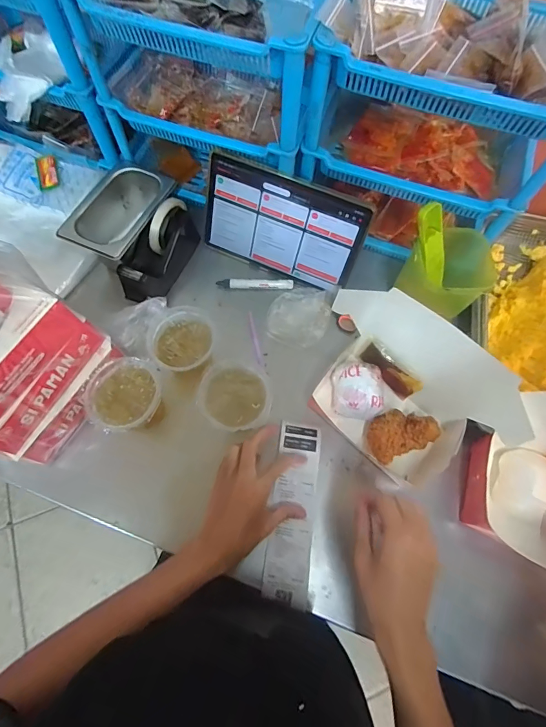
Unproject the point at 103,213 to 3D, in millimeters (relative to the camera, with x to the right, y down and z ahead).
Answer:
(-280, -251, 620)

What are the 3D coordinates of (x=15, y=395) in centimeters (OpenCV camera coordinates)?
(-28.4, 3.2, 43.1)

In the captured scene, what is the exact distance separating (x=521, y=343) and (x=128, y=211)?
0.68 meters

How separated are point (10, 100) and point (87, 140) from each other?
17.0 cm

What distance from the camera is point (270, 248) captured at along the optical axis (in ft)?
2.03

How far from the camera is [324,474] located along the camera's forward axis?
0.55m

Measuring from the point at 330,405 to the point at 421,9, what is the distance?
0.51m

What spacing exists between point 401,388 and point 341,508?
0.19 metres

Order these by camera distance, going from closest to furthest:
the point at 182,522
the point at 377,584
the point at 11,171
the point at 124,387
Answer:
the point at 377,584 < the point at 124,387 < the point at 182,522 < the point at 11,171

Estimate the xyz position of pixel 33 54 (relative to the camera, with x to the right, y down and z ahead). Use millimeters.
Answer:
(-396, -514, 592)

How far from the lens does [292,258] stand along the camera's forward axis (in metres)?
0.61

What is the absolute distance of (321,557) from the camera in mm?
522

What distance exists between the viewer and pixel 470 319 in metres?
0.60

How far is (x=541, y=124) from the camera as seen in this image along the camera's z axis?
396mm

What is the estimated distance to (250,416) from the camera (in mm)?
475

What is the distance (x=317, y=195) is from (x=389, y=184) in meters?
0.10

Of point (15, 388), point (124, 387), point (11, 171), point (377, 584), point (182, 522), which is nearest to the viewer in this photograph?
point (377, 584)

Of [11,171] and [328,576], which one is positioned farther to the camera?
[11,171]

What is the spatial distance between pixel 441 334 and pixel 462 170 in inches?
10.00

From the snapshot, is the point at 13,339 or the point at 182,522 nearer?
the point at 13,339

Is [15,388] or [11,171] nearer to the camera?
[15,388]

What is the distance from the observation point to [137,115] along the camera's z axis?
1.782 feet

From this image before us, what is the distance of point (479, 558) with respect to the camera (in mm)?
521
